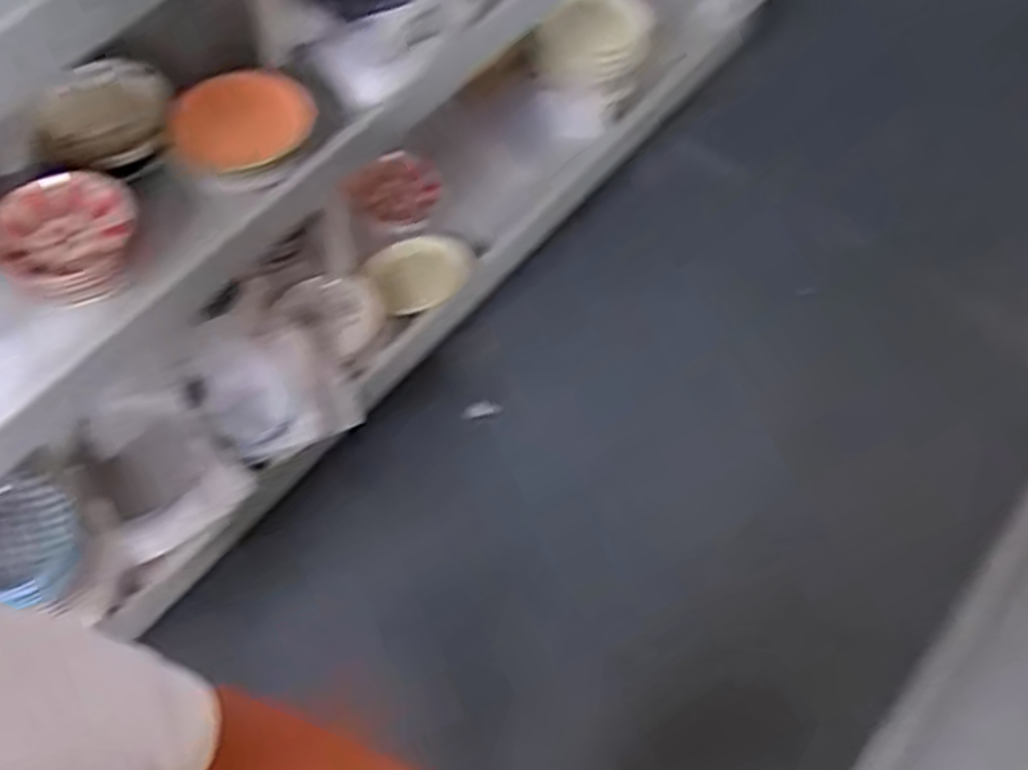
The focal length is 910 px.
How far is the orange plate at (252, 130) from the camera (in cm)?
126.6
